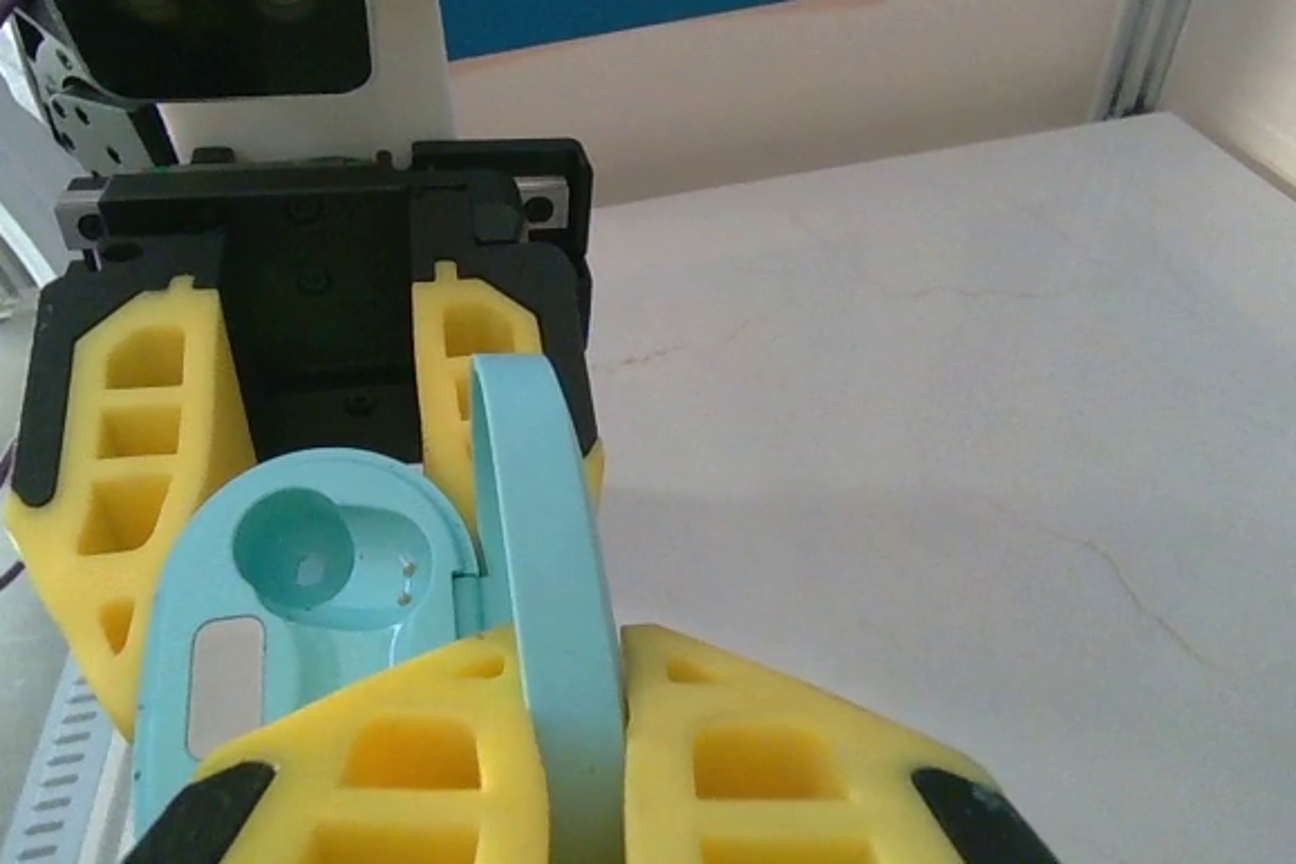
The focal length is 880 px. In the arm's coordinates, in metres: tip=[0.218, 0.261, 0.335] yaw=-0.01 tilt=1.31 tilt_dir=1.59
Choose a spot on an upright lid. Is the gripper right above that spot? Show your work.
Upright lid: at (549, 623)
Going straight down, the gripper lands at: (590, 668)
Gap right in the image ≈ -0.001 m
Gap up in the image ≈ -0.009 m, after correcting for the viewing angle (in raw pixels, the point is above the landing spot)
Image right, in the arm's axes = (cos(yaw), sin(yaw)) = (cos(-0.01), sin(-0.01)) = (1.000, -0.010)
Image up, in the arm's axes = (-sin(yaw), cos(yaw)) = (0.010, 1.000)
Move = gap right × image right + gap up × image up = -0.001 × (1.000, -0.010) + (-0.009) × (0.010, 1.000) = (-0.001, -0.009) m
Goal = tip + move = (0.218, 0.261) + (-0.001, -0.009) = (0.217, 0.252) m
Distance to move = √((-0.001)² + (-0.009)²) = 0.009 m
Lined up (within 0.02 m)? 0.009 < 0.02, so yes
